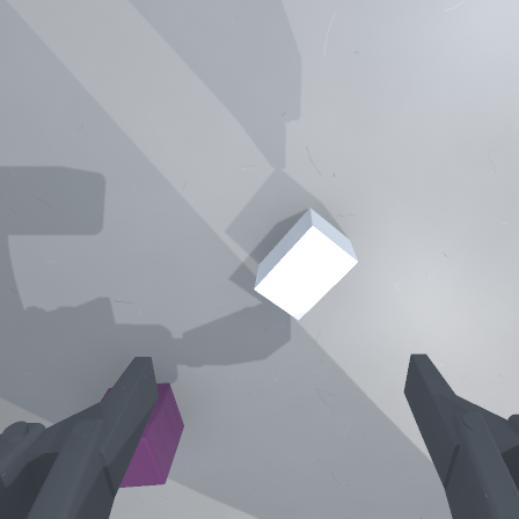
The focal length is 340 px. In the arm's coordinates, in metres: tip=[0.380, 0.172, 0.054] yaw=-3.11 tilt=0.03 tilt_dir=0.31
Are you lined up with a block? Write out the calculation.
Block: pixel (305, 264)
Where the gripper would land: (286, 291)
Error right in the image ≈ 0.007 m
Error up in the image ≈ 0.014 m
Image right, in the arm's axes = (cos(yaw), sin(yaw)) = (cos(-3.11), sin(-3.11)) = (-1.000, -0.032)
Image up, in the arm's axes = (-sin(yaw), cos(yaw)) = (0.032, -1.000)
Move = error right × image right + error up × image up = 0.007 × (-1.000, -0.032) + 0.014 × (0.032, -1.000) = (-0.007, -0.014) m
Target = tip + move = (0.380, 0.172) + (-0.007, -0.014) = (0.373, 0.158) m
Distance to move = √((-0.007)² + (-0.014)²) = 0.016 m
Lined up (within 0.02 m)? 0.016 < 0.02, so yes
